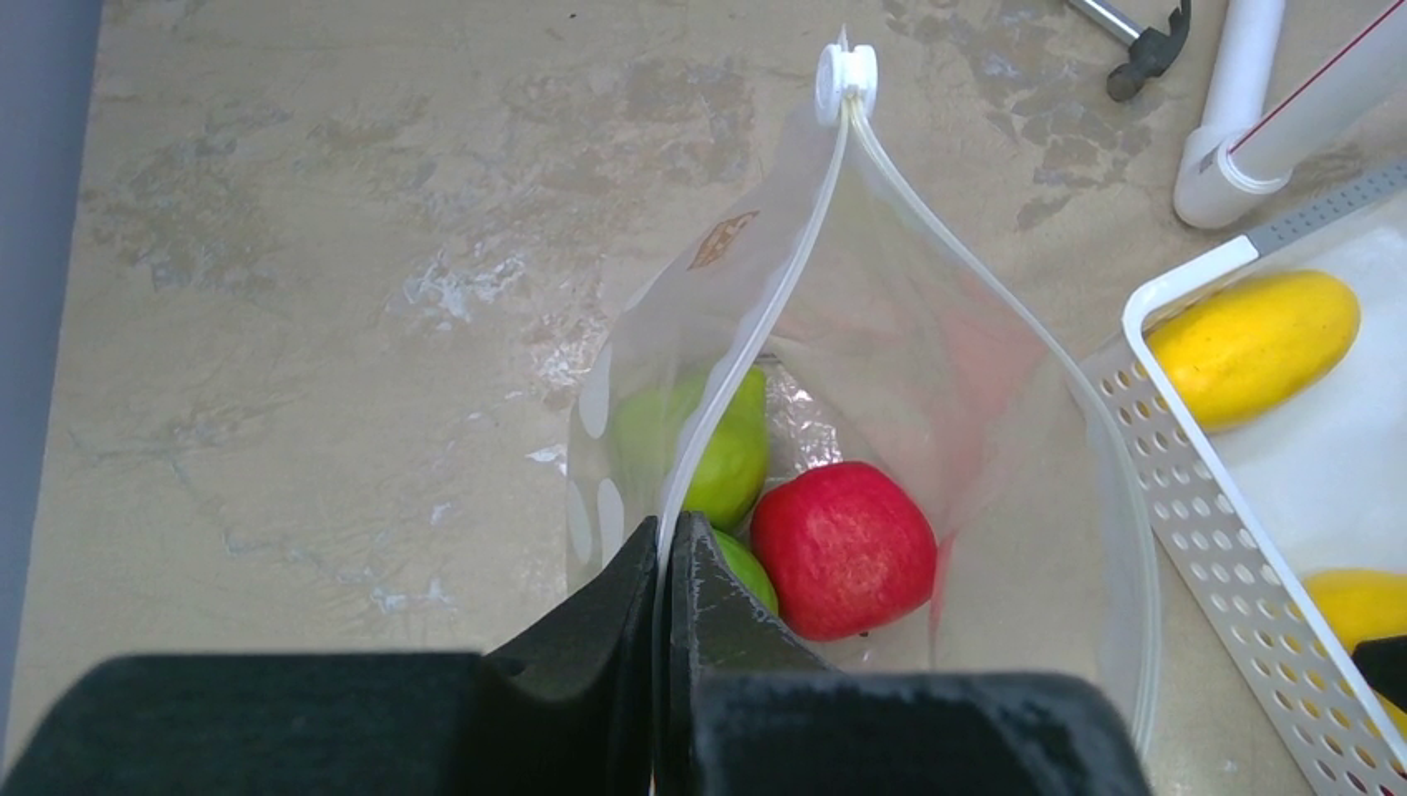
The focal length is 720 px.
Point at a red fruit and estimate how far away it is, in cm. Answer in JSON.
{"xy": [842, 534], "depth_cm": 27.6}
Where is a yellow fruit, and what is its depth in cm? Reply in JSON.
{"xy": [1253, 344], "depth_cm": 28.8}
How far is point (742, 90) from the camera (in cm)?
40.2
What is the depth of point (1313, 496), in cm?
33.4
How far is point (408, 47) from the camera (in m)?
0.421
